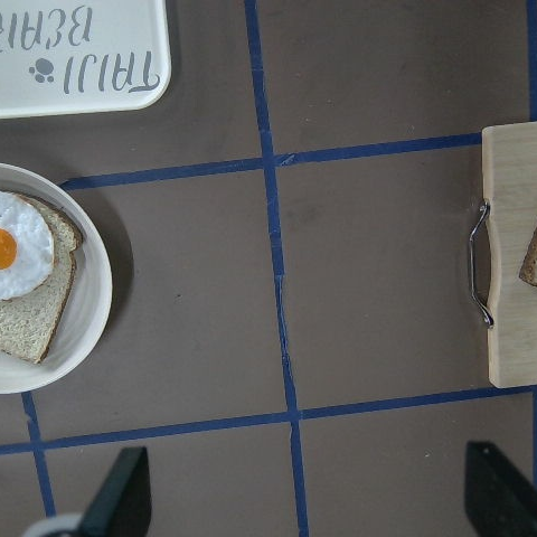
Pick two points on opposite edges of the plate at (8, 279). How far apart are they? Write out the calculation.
True span ~ 19.7 cm
Edge pixels: (8, 165), (8, 393)
Span in the image = 393 - 165 = 228 px
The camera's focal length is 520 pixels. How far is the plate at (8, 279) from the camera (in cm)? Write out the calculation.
Depth = focal length * true span / span in the image = 520 * 19.7 / 228 = 44.9 cm
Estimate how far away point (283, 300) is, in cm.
47.4
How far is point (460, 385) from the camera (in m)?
0.49
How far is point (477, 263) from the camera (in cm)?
47.4
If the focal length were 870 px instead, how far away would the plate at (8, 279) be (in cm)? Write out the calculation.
Depth = focal length * true span / span in the image = 870 * 19.7 / 228 = 75.2 cm
